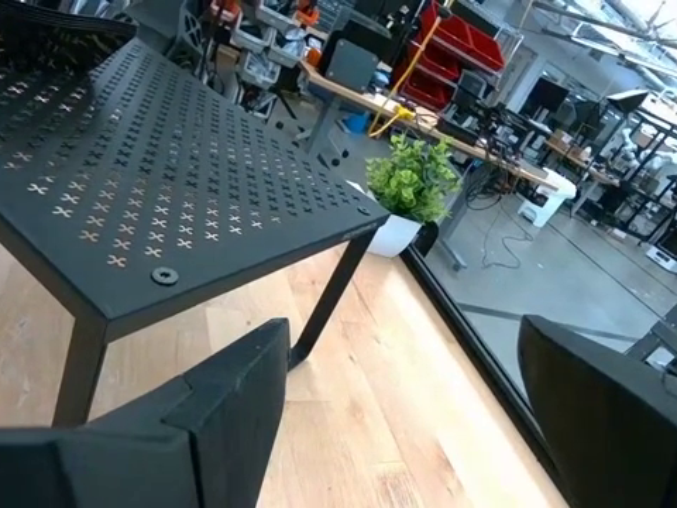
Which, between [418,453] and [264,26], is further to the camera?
[264,26]

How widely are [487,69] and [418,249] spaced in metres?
3.968

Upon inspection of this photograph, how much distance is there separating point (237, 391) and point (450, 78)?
435.0 cm

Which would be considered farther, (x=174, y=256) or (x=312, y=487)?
(x=312, y=487)

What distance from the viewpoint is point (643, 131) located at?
168.61 inches

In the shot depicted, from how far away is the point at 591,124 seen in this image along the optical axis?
441.2cm

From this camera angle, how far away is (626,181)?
4426 millimetres

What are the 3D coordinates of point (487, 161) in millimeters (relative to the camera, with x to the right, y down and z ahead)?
(855, -529, 2574)

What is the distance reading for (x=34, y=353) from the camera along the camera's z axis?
288 millimetres

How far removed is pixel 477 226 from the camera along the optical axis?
3900 millimetres

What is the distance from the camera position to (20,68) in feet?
0.844

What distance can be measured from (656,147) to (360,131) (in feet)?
9.489

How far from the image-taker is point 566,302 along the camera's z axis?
3.376m

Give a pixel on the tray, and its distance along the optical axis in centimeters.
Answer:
(37, 34), 24.8 centimeters

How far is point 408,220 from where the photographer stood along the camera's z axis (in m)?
0.593

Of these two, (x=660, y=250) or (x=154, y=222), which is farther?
(x=660, y=250)

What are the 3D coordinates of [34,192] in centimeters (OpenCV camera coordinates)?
(-11.3, -2.3, 17.2)

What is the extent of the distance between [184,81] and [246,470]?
1.150 ft
